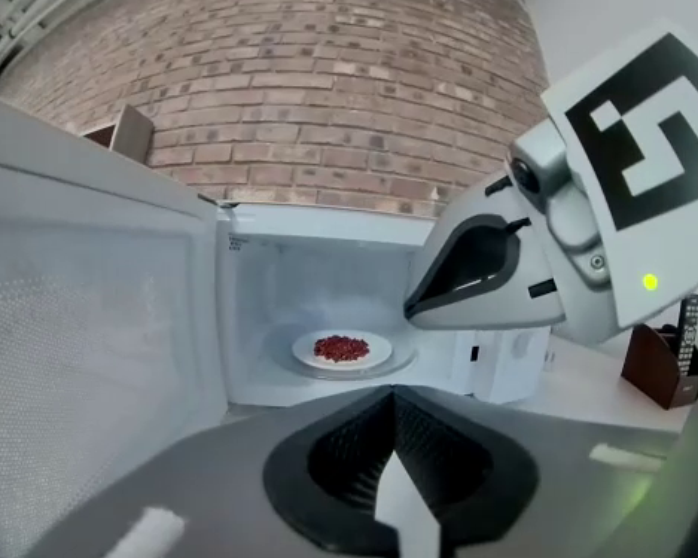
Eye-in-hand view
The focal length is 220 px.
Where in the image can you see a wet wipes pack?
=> I can't answer that: there isn't a wet wipes pack in the photo.
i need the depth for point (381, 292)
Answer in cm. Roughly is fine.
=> ~51 cm
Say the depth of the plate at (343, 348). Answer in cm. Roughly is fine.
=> ~33 cm
